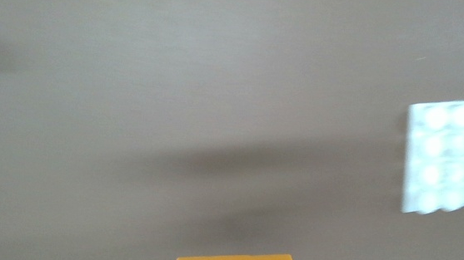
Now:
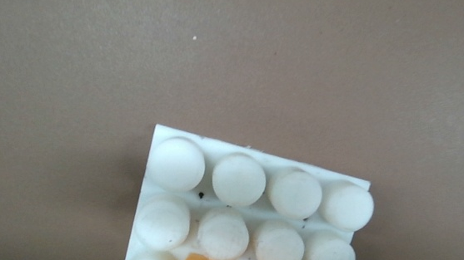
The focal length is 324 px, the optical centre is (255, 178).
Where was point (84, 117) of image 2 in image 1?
[378, 110]
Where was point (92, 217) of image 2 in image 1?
[387, 156]
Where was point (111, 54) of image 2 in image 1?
[385, 77]
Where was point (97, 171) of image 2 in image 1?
[386, 134]
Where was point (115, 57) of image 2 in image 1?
[387, 78]
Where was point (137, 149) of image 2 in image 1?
[402, 117]
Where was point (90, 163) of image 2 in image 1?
[383, 131]
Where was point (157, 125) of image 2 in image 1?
[411, 103]
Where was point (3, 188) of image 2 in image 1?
[349, 154]
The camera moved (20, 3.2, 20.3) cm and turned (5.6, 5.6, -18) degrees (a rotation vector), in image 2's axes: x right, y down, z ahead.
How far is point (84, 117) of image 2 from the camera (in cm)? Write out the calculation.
Same point in image 1: (378, 110)
Lens distortion: small
With the camera's turn undone = (378, 110) rotated by (-5.6, -5.6, 18) degrees = (352, 178)
Disparity in x = 352 - 84 = 268 px
Pixels from centre = 352 - 255 = 97 px
Depth = (focal length × move right - pixels from centre × move ahead) / disparity = (324 × 20 - 97 × 20.3) / 268 = (6480 - 1969.1) / 268 = 4510.9 / 268 = 16.8 cm
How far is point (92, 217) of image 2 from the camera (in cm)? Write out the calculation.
Same point in image 1: (387, 156)
Lens distortion: small
With the camera's turn undone = (387, 156) rotated by (-5.6, -5.6, 18) degrees = (348, 223)
Disparity in x = 348 - 92 = 256 px
Pixels from centre = 348 - 255 = 93 px
Depth = (focal length × move right - pixels from centre × move ahead) / disparity = (324 × 20 - 93 × 20.3) / 256 = (6480 - 1887.9) / 256 = 4592.1 / 256 = 17.9 cm
